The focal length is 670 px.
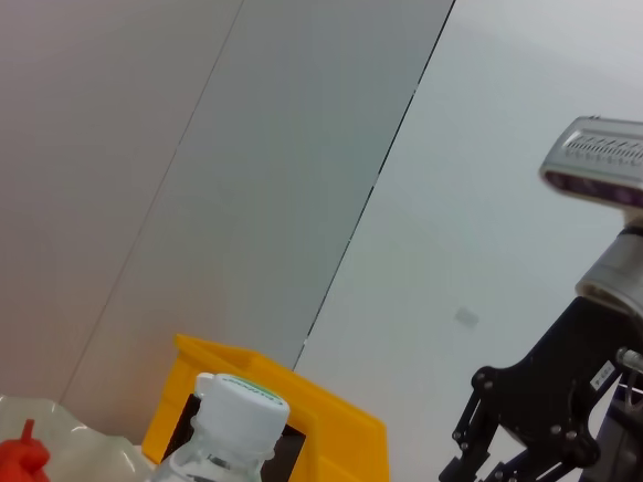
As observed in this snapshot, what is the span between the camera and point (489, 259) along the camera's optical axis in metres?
0.921

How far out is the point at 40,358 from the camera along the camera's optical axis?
58.3 cm

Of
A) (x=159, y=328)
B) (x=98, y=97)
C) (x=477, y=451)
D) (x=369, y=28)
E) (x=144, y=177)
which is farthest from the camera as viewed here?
(x=369, y=28)

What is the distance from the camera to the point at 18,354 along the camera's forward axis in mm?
563

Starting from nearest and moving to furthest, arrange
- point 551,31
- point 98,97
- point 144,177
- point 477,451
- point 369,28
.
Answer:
1. point 477,451
2. point 98,97
3. point 144,177
4. point 369,28
5. point 551,31

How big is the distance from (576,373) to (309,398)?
329mm

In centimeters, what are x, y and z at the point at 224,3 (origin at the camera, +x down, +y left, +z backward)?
(-22.1, 9.0, -62.6)

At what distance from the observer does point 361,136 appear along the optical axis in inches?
36.14

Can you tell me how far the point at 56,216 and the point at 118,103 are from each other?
107 mm

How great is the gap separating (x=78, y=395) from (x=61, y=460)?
156 millimetres

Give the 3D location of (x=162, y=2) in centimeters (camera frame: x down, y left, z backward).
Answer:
(-20.1, 13.3, -56.7)

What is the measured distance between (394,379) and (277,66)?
46.0 centimetres

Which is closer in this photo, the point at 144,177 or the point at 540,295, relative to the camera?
the point at 144,177

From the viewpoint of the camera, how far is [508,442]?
0.878 m

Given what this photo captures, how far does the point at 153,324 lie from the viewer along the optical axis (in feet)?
2.261

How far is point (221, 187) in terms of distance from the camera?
2.324 feet

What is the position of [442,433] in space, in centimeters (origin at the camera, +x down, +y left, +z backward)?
(25.6, -16.0, -90.2)

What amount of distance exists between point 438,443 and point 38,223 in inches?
23.56

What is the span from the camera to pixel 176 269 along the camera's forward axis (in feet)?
2.265

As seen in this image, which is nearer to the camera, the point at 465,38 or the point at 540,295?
the point at 540,295

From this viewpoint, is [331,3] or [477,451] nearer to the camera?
[477,451]

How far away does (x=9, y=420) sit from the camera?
0.490m

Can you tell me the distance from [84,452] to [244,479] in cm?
29.8
